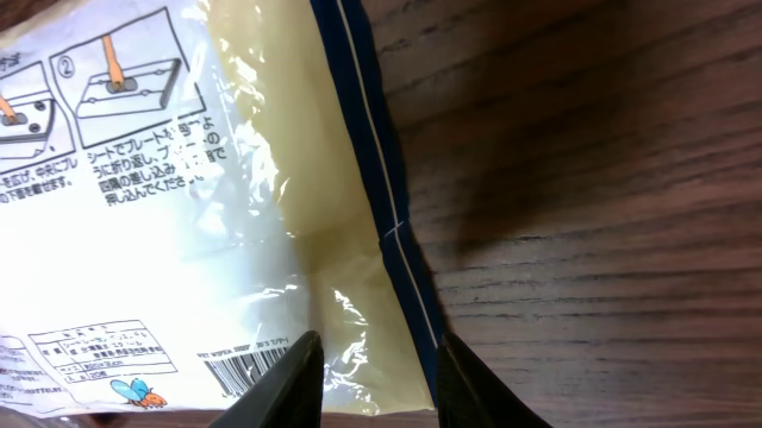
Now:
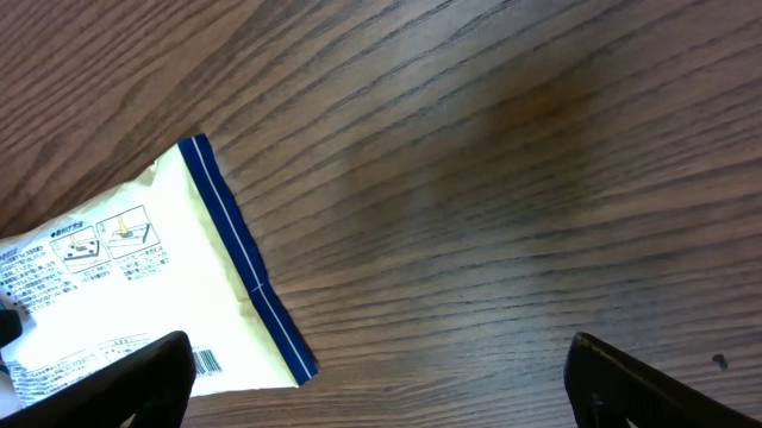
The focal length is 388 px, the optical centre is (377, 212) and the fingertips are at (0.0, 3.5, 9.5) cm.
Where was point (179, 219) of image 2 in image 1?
[258, 49]
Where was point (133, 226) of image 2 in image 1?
[141, 64]
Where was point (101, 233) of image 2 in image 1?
[63, 81]
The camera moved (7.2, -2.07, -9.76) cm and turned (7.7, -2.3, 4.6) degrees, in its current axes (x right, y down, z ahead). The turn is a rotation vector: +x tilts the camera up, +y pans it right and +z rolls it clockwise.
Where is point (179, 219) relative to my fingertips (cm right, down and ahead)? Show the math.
In image 1: (258, 49)
Lens distortion: small
Without the rotation = (258, 49) rotated by (-7.7, 2.3, -4.6) degrees = (270, 118)
Disparity in y = 118 - 219 = -101 px
Pixels from centre = 118 - 212 = -94 px
Depth = (focal length * move down - pixels from centre * move ahead) / disparity = (388 * (-2.07) - (-94) * (-9.76)) / (-101) = (-803.16 - 917.44) / (-101) = -1720.6 / (-101) = 17.0 cm
Right of the camera = (x - centre x) * depth / focal length = (179 - 377) * 17.0 / 388 = -8.7 cm
Down from the camera = (y - centre y) * depth / focal length = (219 - 212) * 17.0 / 388 = 0.3 cm
From the fingertips = (right, down, depth) - fingertips = (-8.7, 0.3, 17.0) - (0.0, 3.5, 9.5) = (-8.7, -3.2, 7.5) cm
Between the fingers? no
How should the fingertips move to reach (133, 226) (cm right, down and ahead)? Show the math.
In image 1: (141, 64)
Lens distortion: small
Without the rotation = (141, 64) rotated by (-7.7, 2.3, -4.6) degrees = (162, 141)
Disparity in y = 141 - 226 = -85 px
Pixels from centre = 141 - 212 = -71 px
Depth = (focal length * move down - pixels from centre * move ahead) / disparity = (388 * (-2.07) - (-71) * (-9.76)) / (-85) = (-803.16 - 692.96) / (-85) = -1496.12 / (-85) = 17.6 cm
Right of the camera = (x - centre x) * depth / focal length = (133 - 377) * 17.6 / 388 = -11.1 cm
Down from the camera = (y - centre y) * depth / focal length = (226 - 212) * 17.6 / 388 = 0.6 cm
From the fingertips = (right, down, depth) - fingertips = (-11.1, 0.6, 17.6) - (0.0, 3.5, 9.5) = (-11.1, -2.9, 8.1) cm
Between the fingers? no
